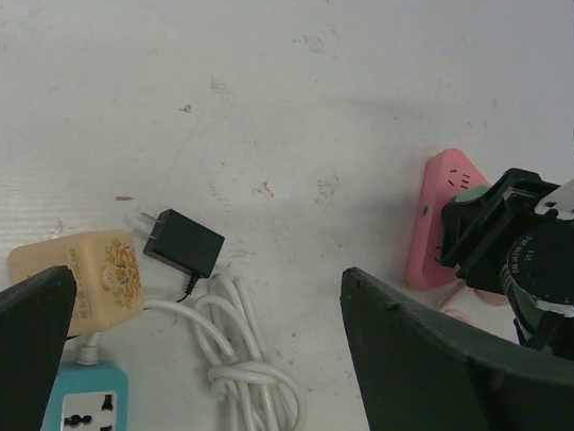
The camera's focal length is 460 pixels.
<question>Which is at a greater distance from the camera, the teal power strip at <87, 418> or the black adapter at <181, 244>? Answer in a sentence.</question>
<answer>The black adapter is farther.</answer>
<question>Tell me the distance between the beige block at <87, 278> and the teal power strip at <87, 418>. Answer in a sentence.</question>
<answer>They're about 9.9 cm apart.</answer>
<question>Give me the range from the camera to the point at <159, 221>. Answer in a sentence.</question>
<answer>The camera is 32.8 cm from the point at <159, 221>.</answer>
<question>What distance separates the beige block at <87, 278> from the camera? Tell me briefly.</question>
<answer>Depth: 23.9 cm.</answer>
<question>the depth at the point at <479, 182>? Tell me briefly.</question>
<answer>Approximately 49.8 cm.</answer>
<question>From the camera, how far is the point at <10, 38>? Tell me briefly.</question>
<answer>Roughly 30.0 cm from the viewpoint.</answer>
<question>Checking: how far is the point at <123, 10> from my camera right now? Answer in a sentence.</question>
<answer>That's 35.1 cm.</answer>
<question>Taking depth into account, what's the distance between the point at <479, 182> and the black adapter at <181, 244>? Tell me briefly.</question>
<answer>Roughly 32.4 cm.</answer>
